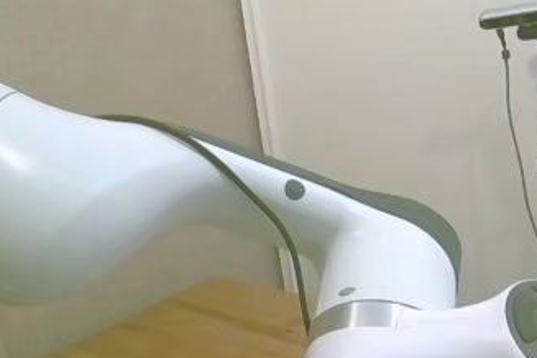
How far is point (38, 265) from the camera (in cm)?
31.4
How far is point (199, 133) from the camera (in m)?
0.41
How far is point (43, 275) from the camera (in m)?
0.32
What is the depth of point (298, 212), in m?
0.43
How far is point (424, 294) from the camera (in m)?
0.40
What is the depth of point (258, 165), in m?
0.42
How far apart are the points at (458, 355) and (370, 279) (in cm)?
7.4
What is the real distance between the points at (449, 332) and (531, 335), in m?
0.04
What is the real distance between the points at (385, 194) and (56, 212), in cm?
22.3
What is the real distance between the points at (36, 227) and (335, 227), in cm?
19.8
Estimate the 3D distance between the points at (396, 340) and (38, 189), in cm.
20.5
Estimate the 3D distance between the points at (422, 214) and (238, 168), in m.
0.13
